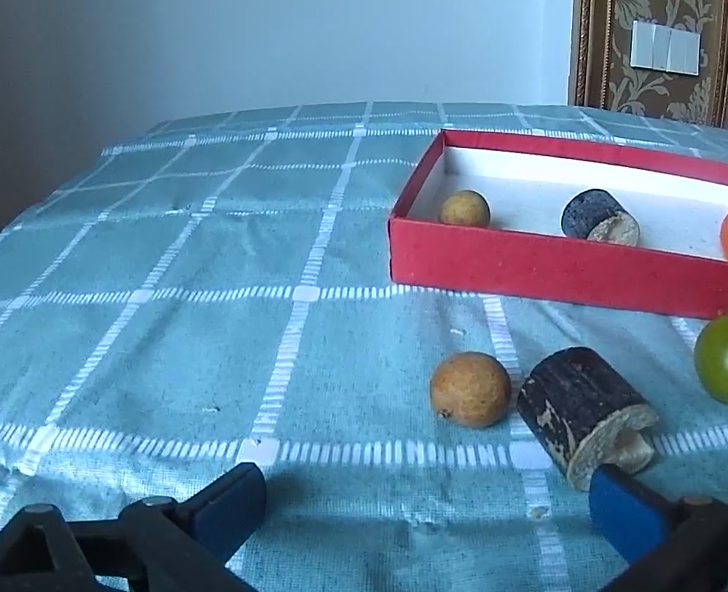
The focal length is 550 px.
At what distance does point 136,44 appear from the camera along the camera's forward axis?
75.9 cm

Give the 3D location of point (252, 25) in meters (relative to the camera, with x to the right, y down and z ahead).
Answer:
(-0.188, -0.434, 0.788)

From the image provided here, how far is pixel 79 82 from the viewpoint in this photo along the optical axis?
29.98 inches

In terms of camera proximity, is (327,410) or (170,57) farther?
(170,57)

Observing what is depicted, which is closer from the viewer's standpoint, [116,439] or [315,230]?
[116,439]

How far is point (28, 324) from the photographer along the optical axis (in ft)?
0.84

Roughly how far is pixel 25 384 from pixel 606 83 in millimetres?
967

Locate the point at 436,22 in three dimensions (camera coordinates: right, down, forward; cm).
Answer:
(11.1, -46.6, 83.7)

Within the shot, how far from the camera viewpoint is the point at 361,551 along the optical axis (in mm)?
140

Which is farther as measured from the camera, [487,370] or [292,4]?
[292,4]

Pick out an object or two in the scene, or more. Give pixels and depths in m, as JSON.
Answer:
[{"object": "checked teal tablecloth", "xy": [152, 315], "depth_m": 0.257}, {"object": "brown fruit", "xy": [471, 388], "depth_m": 0.171}]

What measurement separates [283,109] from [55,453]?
585mm

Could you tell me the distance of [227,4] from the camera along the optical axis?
2.503 ft

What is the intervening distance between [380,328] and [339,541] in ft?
0.36

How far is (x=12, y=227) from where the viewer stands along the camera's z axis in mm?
393

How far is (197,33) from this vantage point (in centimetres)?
77.5

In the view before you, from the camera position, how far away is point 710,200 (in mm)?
357

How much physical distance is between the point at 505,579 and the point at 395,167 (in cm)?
35.5
